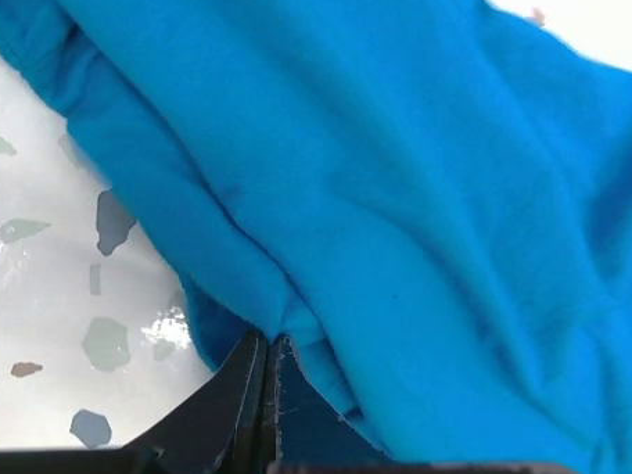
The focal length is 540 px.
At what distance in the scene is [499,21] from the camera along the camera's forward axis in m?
0.19

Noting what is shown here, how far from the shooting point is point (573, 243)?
19.9 cm

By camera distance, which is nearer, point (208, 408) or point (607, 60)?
point (208, 408)

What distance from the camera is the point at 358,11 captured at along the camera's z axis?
16.5 centimetres

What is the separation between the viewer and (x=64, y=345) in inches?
6.71

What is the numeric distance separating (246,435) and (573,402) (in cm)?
21.0

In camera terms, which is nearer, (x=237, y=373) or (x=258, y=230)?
(x=237, y=373)

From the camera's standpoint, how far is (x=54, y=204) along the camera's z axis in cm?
16.0

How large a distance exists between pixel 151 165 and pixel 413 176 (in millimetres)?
80

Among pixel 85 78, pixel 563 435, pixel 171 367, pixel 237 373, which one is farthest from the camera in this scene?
pixel 563 435

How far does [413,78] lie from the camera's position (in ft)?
0.57

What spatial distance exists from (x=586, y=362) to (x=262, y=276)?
0.540 feet

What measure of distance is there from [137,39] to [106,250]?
6.5 centimetres

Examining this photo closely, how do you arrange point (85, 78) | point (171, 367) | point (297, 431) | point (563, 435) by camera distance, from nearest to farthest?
point (297, 431)
point (85, 78)
point (171, 367)
point (563, 435)

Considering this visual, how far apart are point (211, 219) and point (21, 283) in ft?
0.20

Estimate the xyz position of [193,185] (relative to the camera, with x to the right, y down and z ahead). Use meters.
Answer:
(-0.037, -0.016, 0.163)

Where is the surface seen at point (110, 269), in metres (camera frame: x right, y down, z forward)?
(-0.066, 0.010, 0.171)

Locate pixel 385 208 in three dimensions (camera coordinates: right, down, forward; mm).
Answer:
(22, -9, 176)

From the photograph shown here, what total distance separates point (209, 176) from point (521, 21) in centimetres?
12.5

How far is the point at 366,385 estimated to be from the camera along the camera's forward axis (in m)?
0.19

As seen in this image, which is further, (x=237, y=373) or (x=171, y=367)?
(x=171, y=367)

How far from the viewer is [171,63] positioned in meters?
0.14

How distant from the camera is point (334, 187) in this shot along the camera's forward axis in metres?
0.17
